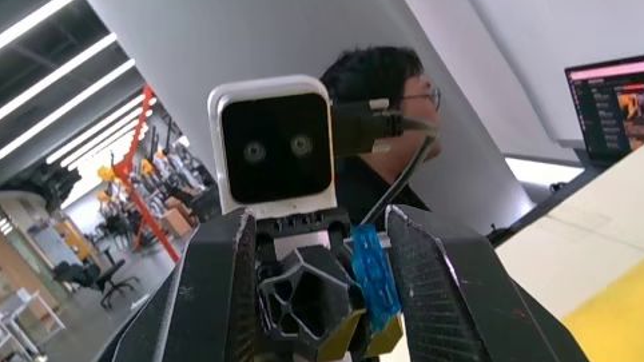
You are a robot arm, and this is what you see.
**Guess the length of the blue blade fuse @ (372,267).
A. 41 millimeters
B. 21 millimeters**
B.

